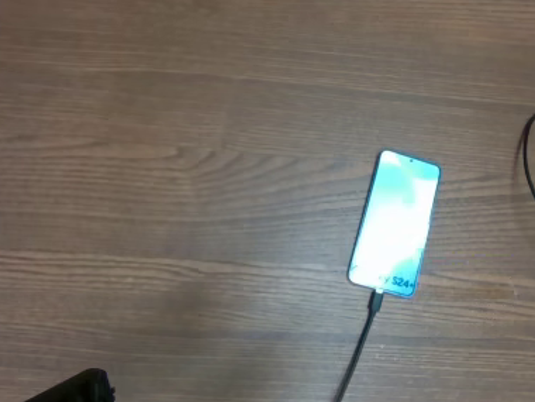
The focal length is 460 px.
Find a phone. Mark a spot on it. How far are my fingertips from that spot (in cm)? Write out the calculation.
Where the fingertips would meet: pixel (330, 394), depth ≈ 9.5 cm
Phone: pixel (385, 265), depth ≈ 50.4 cm
Forward = object depth − fingertip depth = 50.4 − 9.5 = 40.9 cm
Right of the fingertips ≈ 5.6 cm
Down from the fingertips ≈ 0.3 cm
Distance = √(forward² + right² + down²) = √(40.9² + 5.6² + 0.3²) = 41.3 cm
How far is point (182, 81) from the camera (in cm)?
51.5
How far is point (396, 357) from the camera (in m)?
0.497
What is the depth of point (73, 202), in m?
0.474
